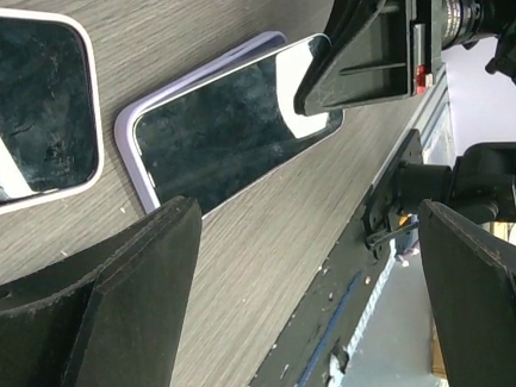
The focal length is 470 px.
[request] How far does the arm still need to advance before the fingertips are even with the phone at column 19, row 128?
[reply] about 0.039 m
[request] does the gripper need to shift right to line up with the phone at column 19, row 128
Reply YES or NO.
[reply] NO
